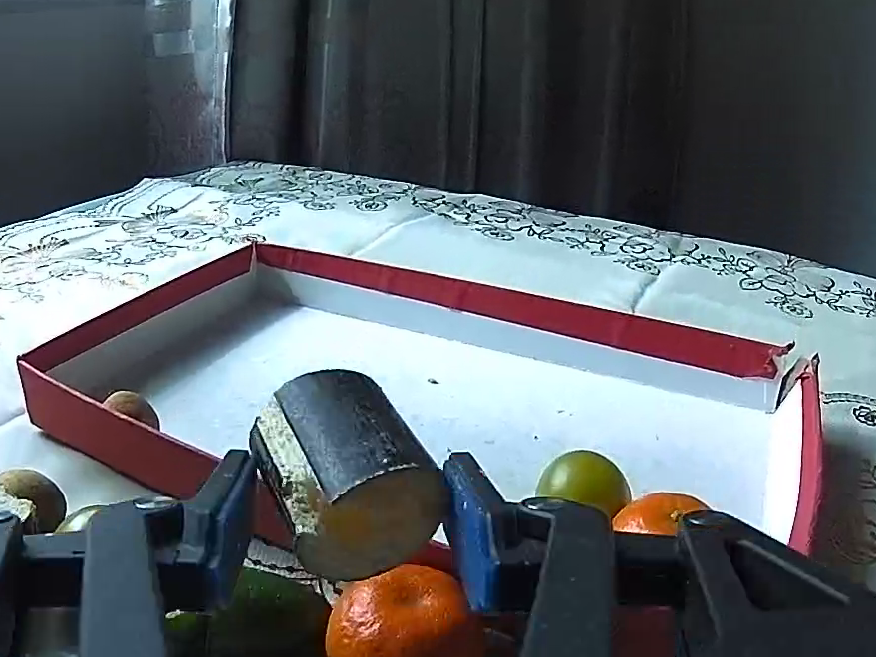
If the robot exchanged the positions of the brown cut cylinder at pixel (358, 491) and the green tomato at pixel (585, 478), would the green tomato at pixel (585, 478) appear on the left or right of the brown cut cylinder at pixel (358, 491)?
Left

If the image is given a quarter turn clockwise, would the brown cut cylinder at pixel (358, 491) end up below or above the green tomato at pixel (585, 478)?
Above

